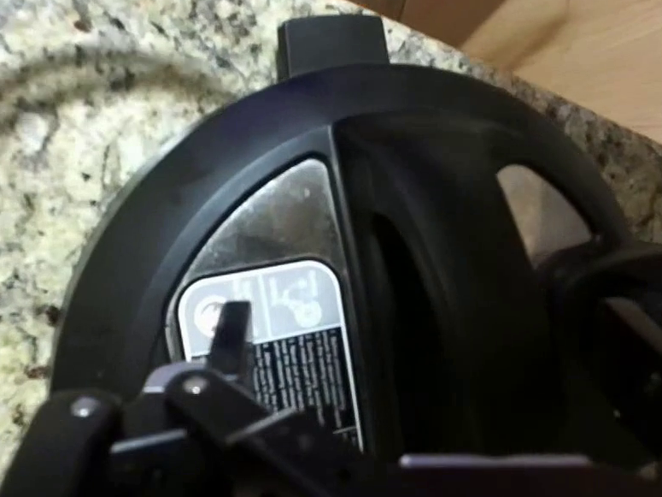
viewer distance to the handle at (468, 263) ... 0.166 m.
farther item, the point at (488, 403) vs the point at (651, 32) ... The point at (651, 32).
the point at (487, 316) z-depth ... 0.165 m.
depth at the point at (647, 291) ... 0.187 m.
distance camera to the point at (259, 294) ... 0.170 m.
dist the point at (651, 32) to the handle at (468, 263) ... 0.466 m.
the point at (378, 293) depth ... 0.173 m.
